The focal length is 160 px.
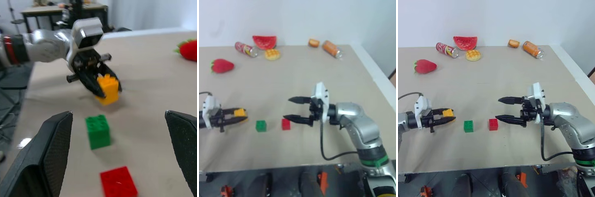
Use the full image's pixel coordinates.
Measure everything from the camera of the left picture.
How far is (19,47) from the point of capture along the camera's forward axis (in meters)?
0.33

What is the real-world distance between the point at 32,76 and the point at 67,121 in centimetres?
40.2

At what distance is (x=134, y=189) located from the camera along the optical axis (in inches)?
5.90

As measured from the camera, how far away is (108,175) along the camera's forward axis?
160 millimetres

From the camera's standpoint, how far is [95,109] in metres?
0.31

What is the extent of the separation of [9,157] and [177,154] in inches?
8.98

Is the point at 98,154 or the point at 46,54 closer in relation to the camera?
the point at 98,154

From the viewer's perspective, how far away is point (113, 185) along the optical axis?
153mm

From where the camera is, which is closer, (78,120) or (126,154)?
(126,154)

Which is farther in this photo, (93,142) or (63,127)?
(93,142)

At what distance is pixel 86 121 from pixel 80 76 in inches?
4.73

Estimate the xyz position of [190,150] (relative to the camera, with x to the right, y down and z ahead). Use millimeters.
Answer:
(43, 24, 74)

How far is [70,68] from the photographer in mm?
345

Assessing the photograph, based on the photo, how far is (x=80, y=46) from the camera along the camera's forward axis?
0.984ft

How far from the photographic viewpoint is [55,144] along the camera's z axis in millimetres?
72

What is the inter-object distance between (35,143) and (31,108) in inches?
11.09

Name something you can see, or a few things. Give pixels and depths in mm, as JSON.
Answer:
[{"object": "red cube", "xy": [118, 188], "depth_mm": 151}]

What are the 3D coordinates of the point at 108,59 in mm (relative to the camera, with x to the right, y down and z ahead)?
(22, -84, 354)
